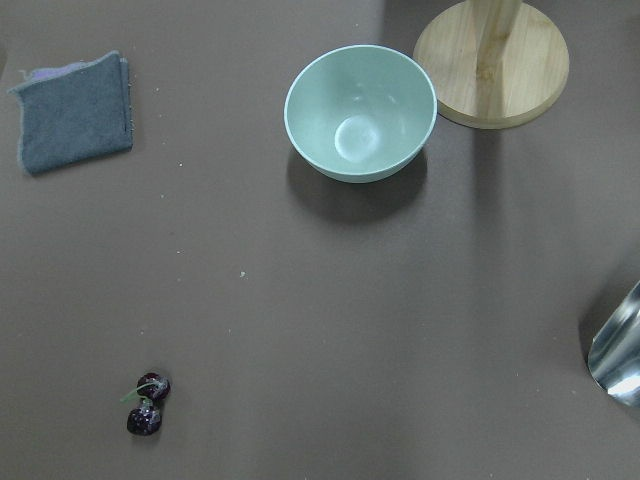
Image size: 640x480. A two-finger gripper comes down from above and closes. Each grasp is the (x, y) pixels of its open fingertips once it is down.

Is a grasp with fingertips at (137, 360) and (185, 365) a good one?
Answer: No

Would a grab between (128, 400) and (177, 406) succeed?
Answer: Yes

